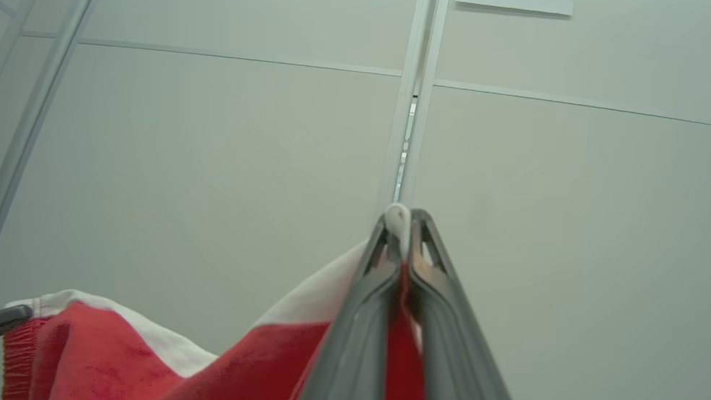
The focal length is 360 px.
depth from camera for the spot at pixel (592, 95)
Measure in cm. Roughly is fine. approximately 59 cm
In this picture, how far from the camera is the spot at pixel (640, 10) in cm? Roughly is fine. approximately 60 cm
Who's closer to the camera, the spot at pixel (708, 264) or the spot at pixel (159, 110)? the spot at pixel (708, 264)
Could you estimate how far the spot at pixel (508, 294) is from the camera in cm? Roughly is fine. approximately 55 cm
Depth reading at the spot at pixel (704, 250) in cm? Roughly is fine. approximately 51 cm
What's the distance to the spot at pixel (648, 382) from the camera position in cm? Roughly is fine. approximately 49 cm
